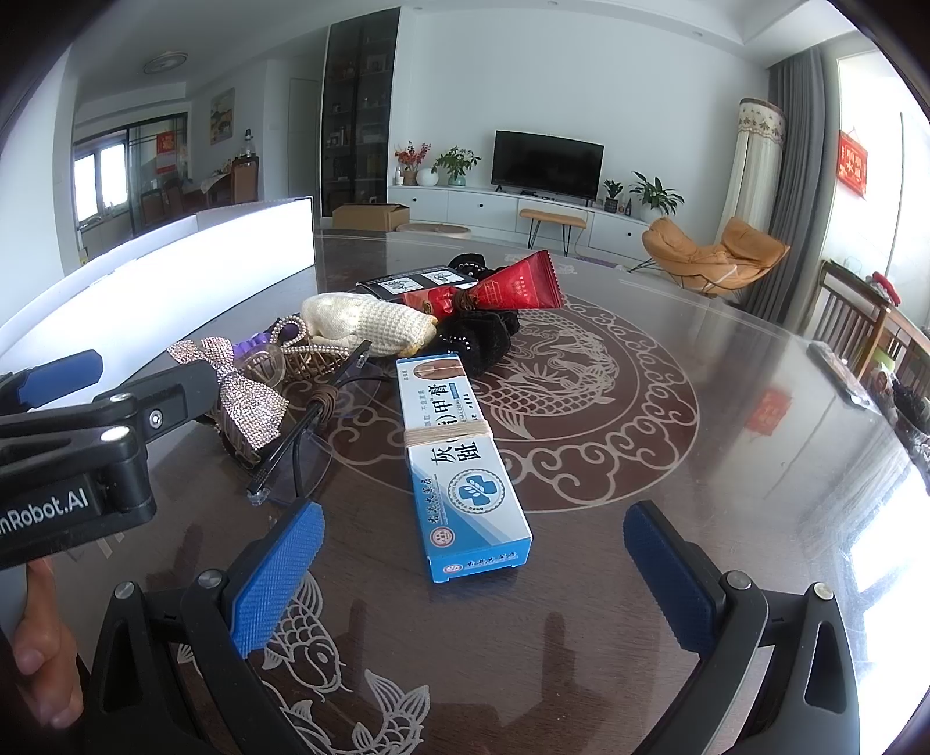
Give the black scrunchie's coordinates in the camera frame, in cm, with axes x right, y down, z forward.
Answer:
(0.8, -3.8, 24.3)
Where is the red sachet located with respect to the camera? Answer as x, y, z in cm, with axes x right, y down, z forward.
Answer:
(3.0, -8.4, 25.4)
